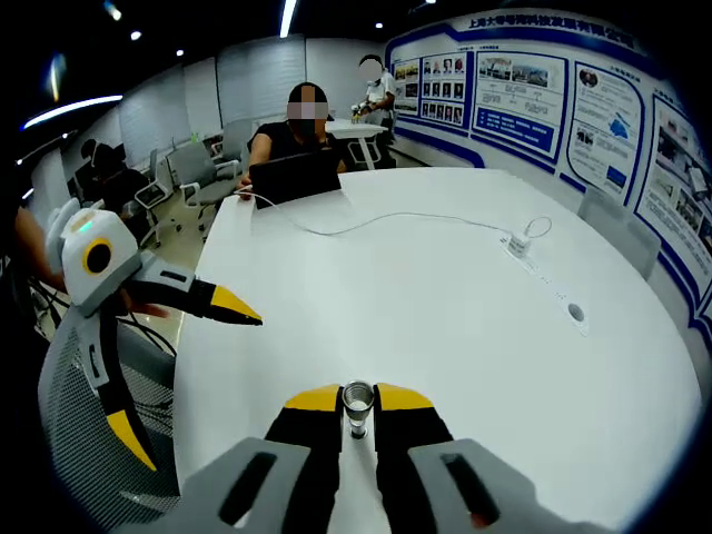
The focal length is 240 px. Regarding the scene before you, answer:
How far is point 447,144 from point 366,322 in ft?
10.55

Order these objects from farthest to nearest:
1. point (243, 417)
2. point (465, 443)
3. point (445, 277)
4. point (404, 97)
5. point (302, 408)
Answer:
point (404, 97), point (445, 277), point (243, 417), point (302, 408), point (465, 443)

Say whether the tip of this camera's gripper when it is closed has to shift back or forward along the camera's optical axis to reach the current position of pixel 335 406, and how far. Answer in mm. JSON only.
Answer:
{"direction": "back", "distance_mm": 45}

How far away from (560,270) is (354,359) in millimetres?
437

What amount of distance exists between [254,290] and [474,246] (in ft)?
1.26

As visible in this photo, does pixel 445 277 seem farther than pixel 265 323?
Yes

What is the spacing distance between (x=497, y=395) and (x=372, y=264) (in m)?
0.26

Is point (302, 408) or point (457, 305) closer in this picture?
point (302, 408)

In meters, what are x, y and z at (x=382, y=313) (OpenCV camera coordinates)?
(0.027, 0.047, 0.288)

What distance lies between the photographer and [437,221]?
461mm

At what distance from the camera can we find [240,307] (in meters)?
0.17

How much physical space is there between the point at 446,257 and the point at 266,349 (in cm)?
30.5

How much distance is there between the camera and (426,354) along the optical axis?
24.2cm

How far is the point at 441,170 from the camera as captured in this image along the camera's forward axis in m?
0.76

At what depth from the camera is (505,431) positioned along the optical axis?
6.43 inches

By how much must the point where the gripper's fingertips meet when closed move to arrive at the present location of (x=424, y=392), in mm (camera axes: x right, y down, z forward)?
(61, 56, 83)

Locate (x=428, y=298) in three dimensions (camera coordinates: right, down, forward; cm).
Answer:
(9.2, 3.1, 30.4)

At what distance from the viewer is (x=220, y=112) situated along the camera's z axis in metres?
2.88

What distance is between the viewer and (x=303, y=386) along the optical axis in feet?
0.70

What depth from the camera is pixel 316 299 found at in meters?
0.30

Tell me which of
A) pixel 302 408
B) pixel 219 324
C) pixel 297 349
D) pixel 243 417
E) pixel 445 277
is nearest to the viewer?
pixel 302 408

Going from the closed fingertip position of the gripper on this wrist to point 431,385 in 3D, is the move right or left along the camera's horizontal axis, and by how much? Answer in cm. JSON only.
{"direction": "right", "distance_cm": 6.9}

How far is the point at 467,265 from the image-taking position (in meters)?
0.36

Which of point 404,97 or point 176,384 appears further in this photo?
point 404,97

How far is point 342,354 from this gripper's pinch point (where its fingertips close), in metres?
0.12

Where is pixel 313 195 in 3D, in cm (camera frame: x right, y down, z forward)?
(-12.2, -20.8, 57.4)

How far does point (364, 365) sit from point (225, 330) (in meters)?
0.18
